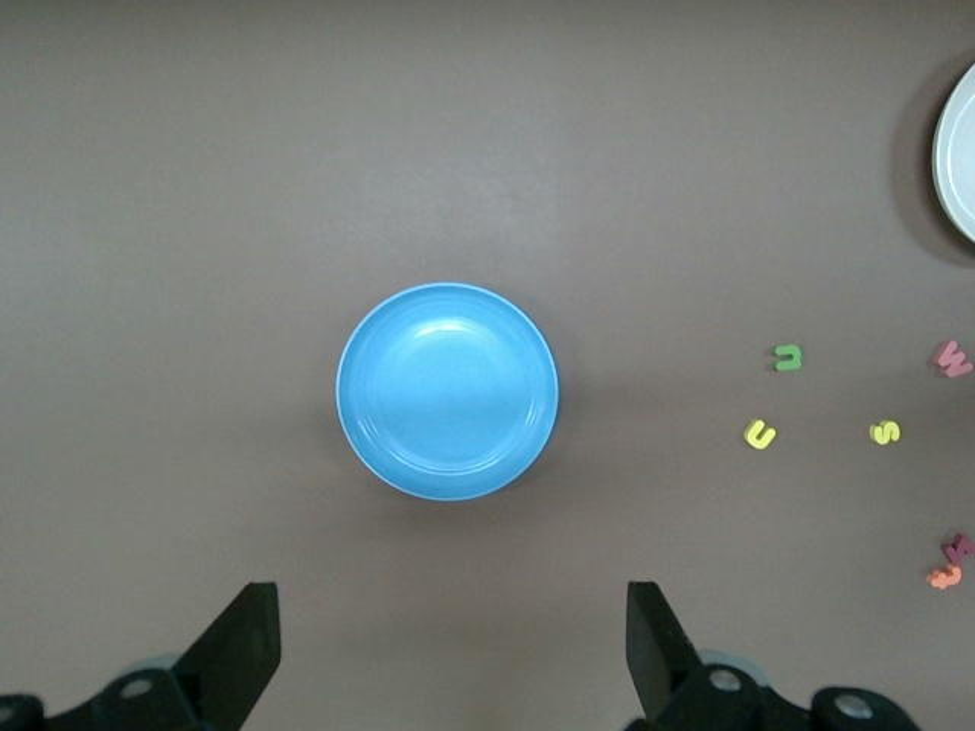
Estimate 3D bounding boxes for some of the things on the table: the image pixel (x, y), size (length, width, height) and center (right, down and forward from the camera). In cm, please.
- blue plate: [447, 392]; [19.2, 19.2, 2.0]; [-3.6, 2.4, 54.0] cm

